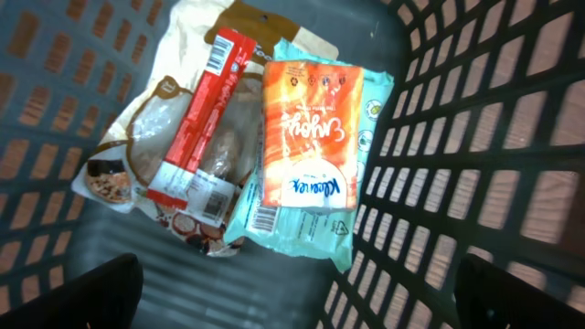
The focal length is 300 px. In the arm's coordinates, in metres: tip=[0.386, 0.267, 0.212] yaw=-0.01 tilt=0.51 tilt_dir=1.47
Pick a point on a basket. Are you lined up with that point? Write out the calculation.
Basket: at (473, 188)
Spot straight below the gripper: (284, 226)
Error right in the image ≈ 0.094 m
Error up in the image ≈ 0.026 m
Image right, in the arm's axes = (cos(yaw), sin(yaw)) = (cos(-0.01), sin(-0.01)) = (1.000, -0.010)
Image up, in the arm's axes = (-sin(yaw), cos(yaw)) = (0.010, 1.000)
Move = error right × image right + error up × image up = 0.094 × (1.000, -0.010) + 0.026 × (0.010, 1.000) = (0.094, 0.025) m
Goal = tip + move = (0.386, 0.267) + (0.094, 0.025) = (0.480, 0.292) m
Distance to move = √(0.094² + 0.025²) = 0.097 m
Lined up (within 0.02 m)? 0.097 ≥ 0.02, so no
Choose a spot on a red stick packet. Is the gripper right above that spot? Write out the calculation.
Red stick packet: at (232, 50)
Spot straight below the gripper: (284, 226)
Error right in the image ≈ -0.045 m
Error up in the image ≈ 0.142 m
Image right, in the arm's axes = (cos(yaw), sin(yaw)) = (cos(-0.01), sin(-0.01)) = (1.000, -0.010)
Image up, in the arm's axes = (-sin(yaw), cos(yaw)) = (0.010, 1.000)
Move = error right × image right + error up × image up = -0.045 × (1.000, -0.010) + 0.142 × (0.010, 1.000) = (-0.044, 0.142) m
Goal = tip + move = (0.386, 0.267) + (-0.044, 0.142) = (0.342, 0.409) m
Distance to move = √((-0.044)² + 0.142²) = 0.149 m
Lined up (within 0.02 m)? 0.149 ≥ 0.02, so no
